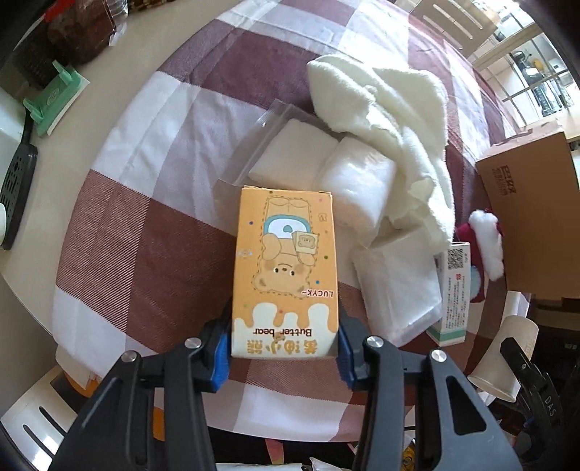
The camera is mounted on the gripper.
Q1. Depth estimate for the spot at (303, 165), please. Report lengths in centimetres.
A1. 13.9 centimetres

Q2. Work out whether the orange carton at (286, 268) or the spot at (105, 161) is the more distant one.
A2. The spot at (105, 161)

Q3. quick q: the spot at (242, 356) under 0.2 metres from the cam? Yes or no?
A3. Yes

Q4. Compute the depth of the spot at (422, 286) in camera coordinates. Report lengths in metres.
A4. 0.139 metres

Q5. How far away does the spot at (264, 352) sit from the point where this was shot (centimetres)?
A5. 8.3 centimetres

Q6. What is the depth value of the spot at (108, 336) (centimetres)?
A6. 12.7 centimetres

